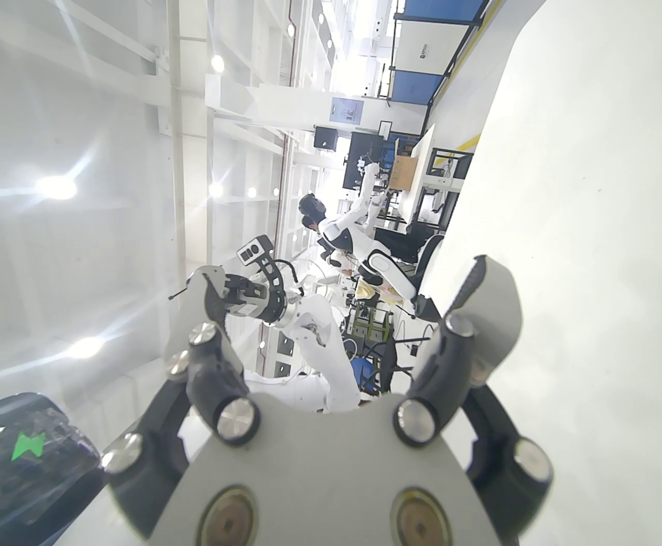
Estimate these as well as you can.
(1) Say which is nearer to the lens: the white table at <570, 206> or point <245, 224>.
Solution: That would be the white table at <570, 206>.
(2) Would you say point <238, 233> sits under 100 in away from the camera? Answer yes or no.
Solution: No
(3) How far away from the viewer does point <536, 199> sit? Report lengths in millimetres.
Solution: 301 mm.
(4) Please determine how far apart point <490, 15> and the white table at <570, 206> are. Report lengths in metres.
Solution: Somewhere around 3.559 m.
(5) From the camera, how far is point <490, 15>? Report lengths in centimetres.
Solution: I'd say 240.3 cm.
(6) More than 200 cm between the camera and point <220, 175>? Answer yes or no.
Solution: Yes
